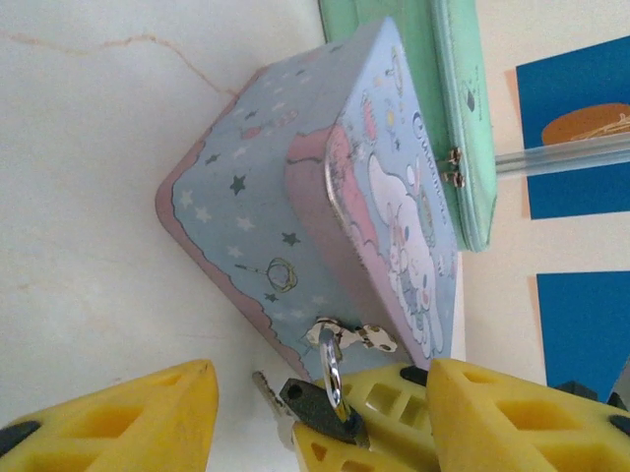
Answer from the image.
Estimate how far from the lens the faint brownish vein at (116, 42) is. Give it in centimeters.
About 13.9 centimeters.
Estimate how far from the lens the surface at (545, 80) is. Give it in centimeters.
About 58.9 centimeters.
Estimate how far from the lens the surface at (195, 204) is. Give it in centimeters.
About 13.7 centimeters.
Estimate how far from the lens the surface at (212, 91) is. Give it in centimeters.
About 18.0 centimeters.
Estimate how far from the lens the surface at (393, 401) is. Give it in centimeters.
About 13.8 centimeters.
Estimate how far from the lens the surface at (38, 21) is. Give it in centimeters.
About 11.6 centimeters.
